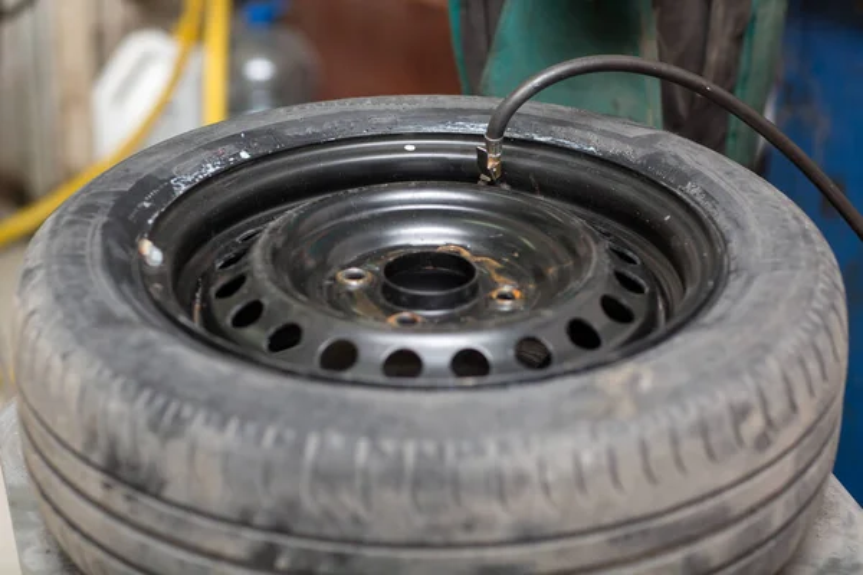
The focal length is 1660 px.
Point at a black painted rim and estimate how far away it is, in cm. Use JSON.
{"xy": [413, 220], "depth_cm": 116.1}
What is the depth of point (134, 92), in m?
2.725
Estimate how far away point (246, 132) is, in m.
1.181
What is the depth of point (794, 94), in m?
1.491
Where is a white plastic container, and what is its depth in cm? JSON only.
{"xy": [143, 91], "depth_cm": 270.5}
